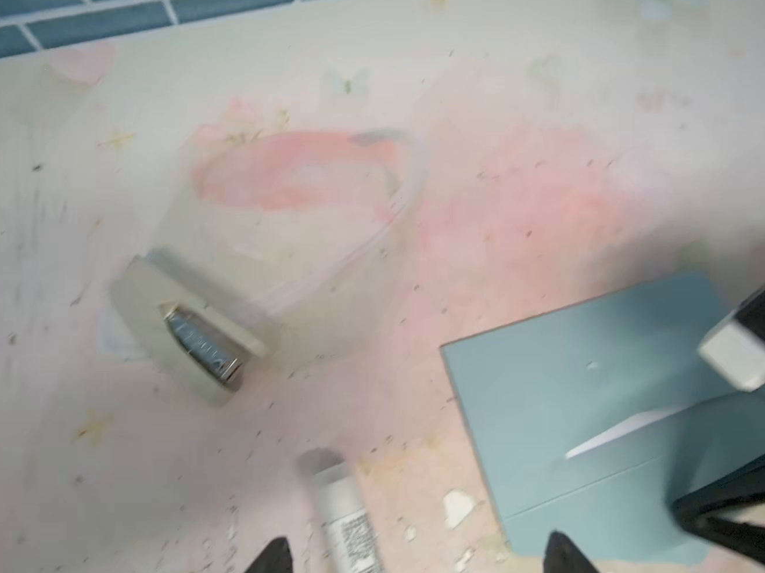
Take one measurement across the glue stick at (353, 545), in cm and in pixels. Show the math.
Real size ≈ 2.5 cm
Edges: (329, 553), (375, 539)
Apparent size = √((375 - 329)² + (553 - 539)²) = 48 px
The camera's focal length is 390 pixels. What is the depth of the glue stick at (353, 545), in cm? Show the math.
Distance from the camera = focal length · real size / apparent size = 390 · 2.5 / 48 = 20.3 cm
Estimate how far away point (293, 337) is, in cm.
27.3
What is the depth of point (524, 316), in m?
0.289
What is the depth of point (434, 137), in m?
0.344
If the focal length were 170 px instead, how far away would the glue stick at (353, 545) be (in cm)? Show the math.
Distance from the camera = focal length · real size / apparent size = 170 · 2.5 / 48 = 8.9 cm
